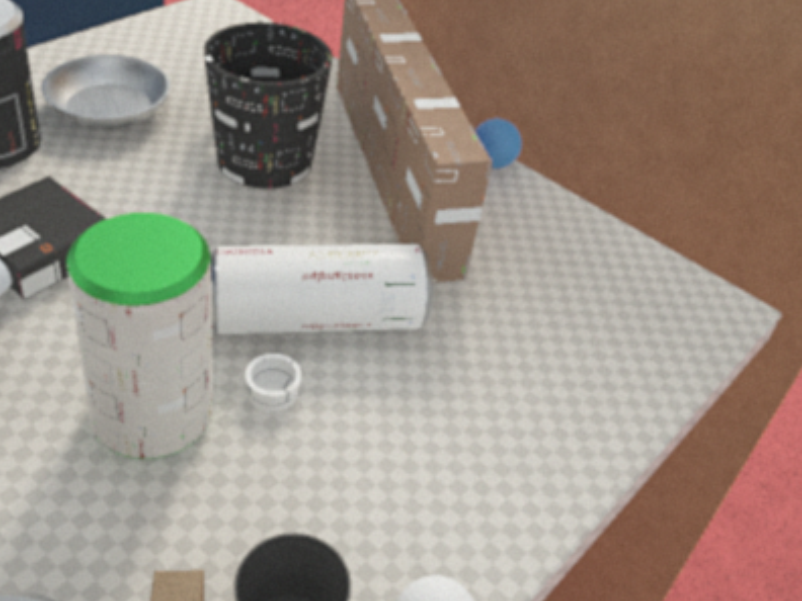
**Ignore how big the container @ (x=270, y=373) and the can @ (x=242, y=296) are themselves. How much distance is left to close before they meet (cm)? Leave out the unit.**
1.9

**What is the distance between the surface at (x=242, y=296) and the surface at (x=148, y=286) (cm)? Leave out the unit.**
11.9

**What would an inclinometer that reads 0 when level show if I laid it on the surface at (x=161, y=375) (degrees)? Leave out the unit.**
90

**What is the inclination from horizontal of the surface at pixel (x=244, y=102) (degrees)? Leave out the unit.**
85

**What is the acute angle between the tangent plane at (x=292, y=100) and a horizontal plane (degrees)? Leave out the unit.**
85

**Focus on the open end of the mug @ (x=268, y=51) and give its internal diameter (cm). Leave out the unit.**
8.4

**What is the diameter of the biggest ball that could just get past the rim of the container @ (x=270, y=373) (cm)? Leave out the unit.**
2.6

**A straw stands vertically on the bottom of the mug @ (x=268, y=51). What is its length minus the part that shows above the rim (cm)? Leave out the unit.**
8.9

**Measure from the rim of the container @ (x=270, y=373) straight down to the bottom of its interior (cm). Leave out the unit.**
1.2

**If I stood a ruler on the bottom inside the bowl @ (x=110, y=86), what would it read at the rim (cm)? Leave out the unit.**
1.9

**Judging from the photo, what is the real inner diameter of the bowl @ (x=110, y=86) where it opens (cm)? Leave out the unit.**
9.3

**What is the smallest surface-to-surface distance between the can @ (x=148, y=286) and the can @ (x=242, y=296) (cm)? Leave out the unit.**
2.5

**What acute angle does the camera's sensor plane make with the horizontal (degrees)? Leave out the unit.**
47

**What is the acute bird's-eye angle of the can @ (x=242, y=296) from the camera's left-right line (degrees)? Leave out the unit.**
9

